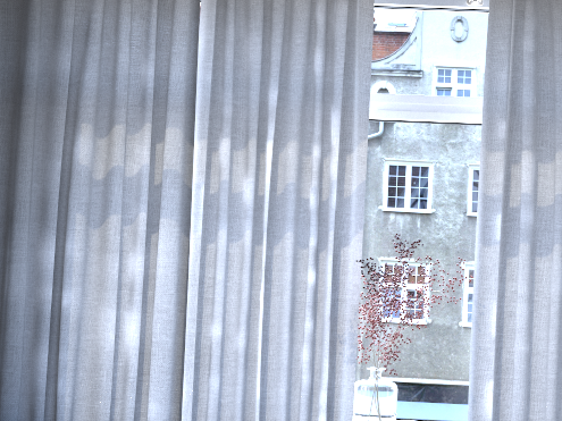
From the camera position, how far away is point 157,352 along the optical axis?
3899 mm

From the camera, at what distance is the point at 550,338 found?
12.0 feet

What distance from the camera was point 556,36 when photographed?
3.77 metres

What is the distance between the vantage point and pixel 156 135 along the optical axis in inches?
154

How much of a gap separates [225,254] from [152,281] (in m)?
0.29

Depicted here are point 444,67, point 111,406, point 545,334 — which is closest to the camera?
point 545,334

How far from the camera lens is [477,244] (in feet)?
12.3

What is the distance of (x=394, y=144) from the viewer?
421 centimetres

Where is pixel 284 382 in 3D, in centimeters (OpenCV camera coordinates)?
(1, 65, 379)

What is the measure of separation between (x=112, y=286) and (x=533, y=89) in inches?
69.9

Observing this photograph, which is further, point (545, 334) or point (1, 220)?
point (1, 220)

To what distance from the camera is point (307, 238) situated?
12.4ft

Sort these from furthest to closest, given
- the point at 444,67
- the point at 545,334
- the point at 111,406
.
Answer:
the point at 444,67, the point at 111,406, the point at 545,334

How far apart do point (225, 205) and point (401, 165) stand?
0.79 metres

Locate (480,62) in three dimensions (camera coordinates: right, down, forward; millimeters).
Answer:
(835, -617, 4193)

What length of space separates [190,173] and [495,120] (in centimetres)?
117

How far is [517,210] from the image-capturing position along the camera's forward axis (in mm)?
3684

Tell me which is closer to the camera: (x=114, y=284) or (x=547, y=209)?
(x=547, y=209)

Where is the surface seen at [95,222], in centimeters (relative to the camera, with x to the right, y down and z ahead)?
(-70, 5, 393)

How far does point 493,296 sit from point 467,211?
0.54m

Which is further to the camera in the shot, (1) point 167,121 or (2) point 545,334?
(1) point 167,121

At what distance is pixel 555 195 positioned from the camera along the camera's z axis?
12.2 ft

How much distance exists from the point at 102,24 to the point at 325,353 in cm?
154
